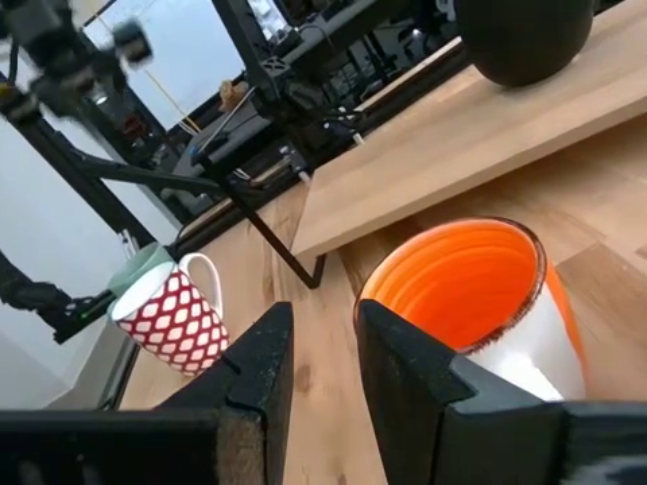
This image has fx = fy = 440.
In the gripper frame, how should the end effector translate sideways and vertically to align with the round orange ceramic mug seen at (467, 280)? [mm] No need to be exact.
Right by 84 mm and down by 42 mm
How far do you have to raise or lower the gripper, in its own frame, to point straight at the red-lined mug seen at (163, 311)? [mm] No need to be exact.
Down by 152 mm
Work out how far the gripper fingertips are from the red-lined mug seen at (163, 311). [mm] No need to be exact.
Approx. 336 mm
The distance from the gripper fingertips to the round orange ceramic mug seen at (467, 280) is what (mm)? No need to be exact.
Approx. 145 mm
